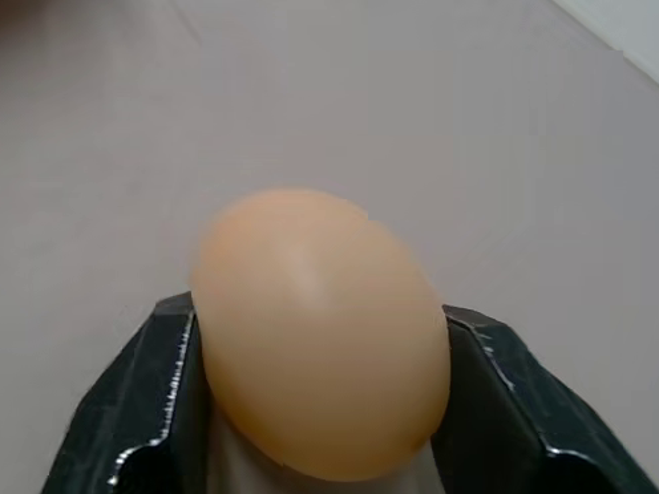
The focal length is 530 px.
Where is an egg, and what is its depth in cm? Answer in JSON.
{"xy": [323, 318], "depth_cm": 7.4}
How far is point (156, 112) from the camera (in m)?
0.129
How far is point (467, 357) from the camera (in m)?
0.076
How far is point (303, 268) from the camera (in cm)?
7.7
